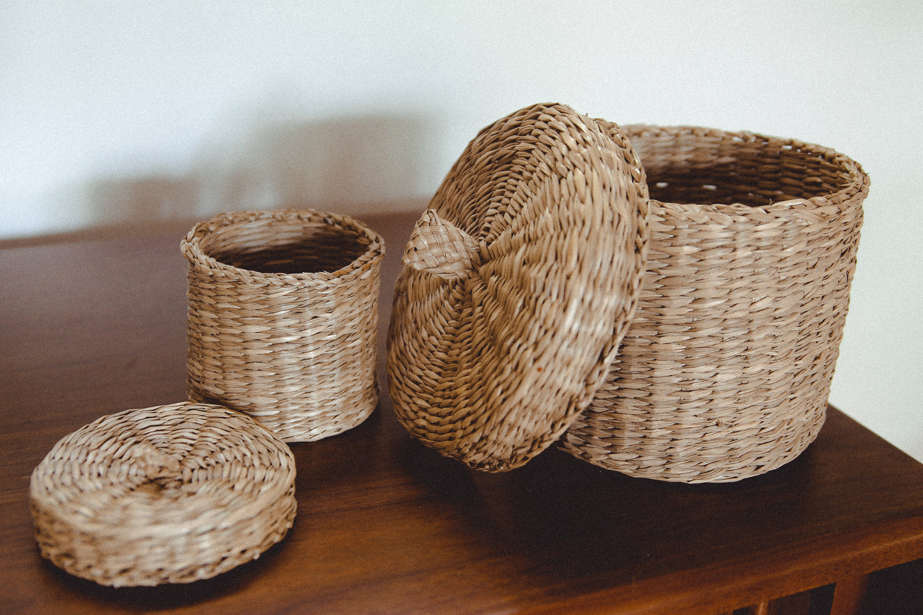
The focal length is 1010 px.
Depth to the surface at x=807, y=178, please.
62.5 cm.
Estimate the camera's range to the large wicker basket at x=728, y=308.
49.4 cm.
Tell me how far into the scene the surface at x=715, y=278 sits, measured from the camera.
48.8 cm.
